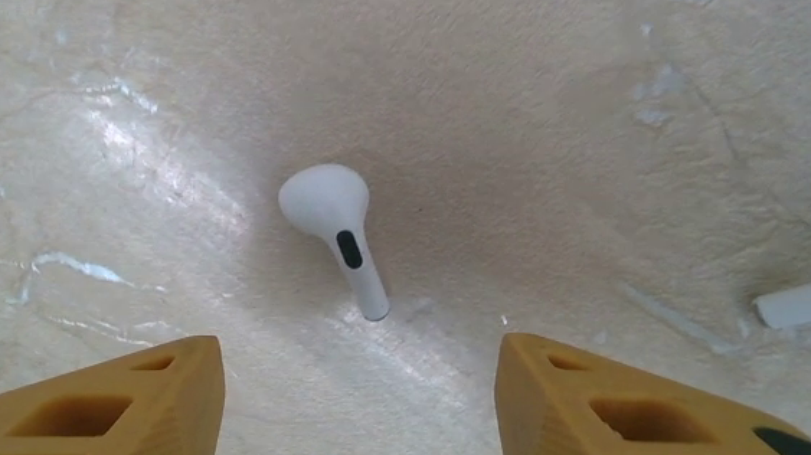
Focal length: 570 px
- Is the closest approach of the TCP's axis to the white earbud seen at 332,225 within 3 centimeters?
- yes
